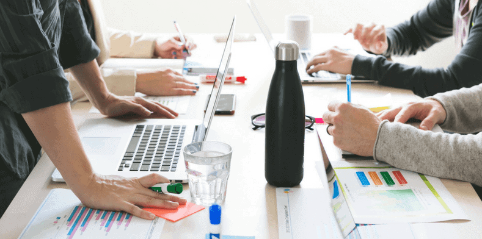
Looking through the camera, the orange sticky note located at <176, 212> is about 99 cm away.
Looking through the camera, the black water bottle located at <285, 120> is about 99 cm away.
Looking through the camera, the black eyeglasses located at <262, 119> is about 130 cm away.
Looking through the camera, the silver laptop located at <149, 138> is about 122 cm away.
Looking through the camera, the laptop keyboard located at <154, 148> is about 118 cm away.
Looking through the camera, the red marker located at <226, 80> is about 158 cm away.
